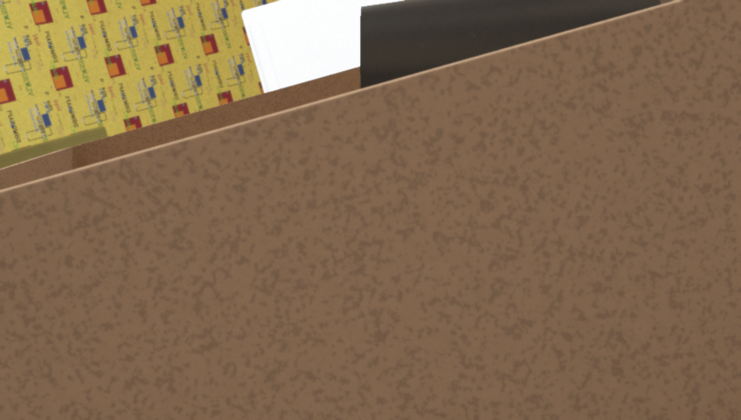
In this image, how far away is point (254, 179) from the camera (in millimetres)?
124

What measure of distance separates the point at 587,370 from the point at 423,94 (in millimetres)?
39

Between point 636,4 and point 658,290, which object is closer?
point 658,290

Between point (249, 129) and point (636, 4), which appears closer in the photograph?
point (249, 129)

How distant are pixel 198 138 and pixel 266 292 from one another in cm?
2.0

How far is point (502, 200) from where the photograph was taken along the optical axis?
127mm

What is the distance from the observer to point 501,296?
0.13 m

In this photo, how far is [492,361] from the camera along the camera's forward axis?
12.9 centimetres

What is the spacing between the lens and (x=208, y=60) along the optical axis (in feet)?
14.38

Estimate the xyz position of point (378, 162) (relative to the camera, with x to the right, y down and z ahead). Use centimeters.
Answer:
(0.1, -0.6, 12.5)

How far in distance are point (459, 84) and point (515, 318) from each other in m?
0.03

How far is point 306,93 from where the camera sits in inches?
19.38

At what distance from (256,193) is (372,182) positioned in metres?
0.01

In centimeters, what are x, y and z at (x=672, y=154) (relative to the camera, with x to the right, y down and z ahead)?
(3.6, -0.7, 12.7)

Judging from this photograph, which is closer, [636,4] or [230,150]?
[230,150]

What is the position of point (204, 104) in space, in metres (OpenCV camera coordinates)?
(-0.674, -0.426, 4.341)

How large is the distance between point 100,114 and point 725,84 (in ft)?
13.14

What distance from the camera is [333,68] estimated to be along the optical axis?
2220 millimetres

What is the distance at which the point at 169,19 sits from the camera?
426.0cm

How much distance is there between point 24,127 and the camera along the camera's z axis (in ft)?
12.29
